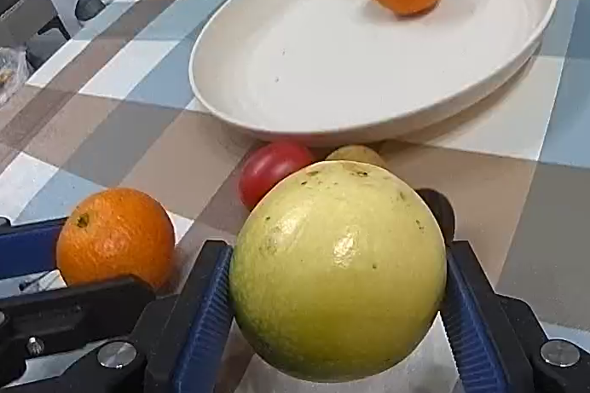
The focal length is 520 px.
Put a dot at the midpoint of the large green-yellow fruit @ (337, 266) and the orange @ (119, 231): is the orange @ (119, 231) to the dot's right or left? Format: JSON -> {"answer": "left"}
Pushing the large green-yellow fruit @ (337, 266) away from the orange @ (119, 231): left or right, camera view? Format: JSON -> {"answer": "right"}
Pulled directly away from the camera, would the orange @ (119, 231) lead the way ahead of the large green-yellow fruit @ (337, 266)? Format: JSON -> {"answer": "yes"}
